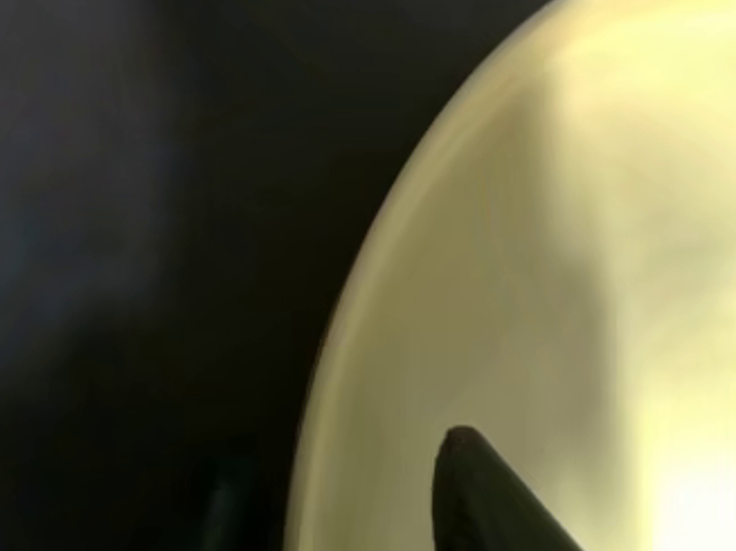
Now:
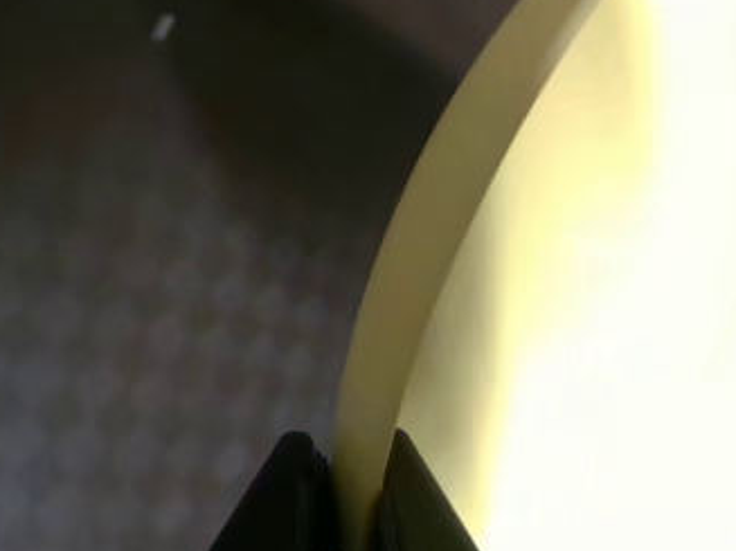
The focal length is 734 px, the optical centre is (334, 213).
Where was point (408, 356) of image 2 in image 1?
moved
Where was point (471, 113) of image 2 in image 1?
moved
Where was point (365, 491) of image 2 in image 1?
on the gripper
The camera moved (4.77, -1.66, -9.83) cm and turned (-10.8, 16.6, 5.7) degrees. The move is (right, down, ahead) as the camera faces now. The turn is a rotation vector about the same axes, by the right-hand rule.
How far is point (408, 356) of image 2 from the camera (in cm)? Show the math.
Match in image 1: it moved, so can't triangulate
Depth by eye ~ 7.5 cm
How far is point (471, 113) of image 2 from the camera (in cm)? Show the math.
Match in image 1: it moved, so can't triangulate
Depth by eye ~ 8.1 cm
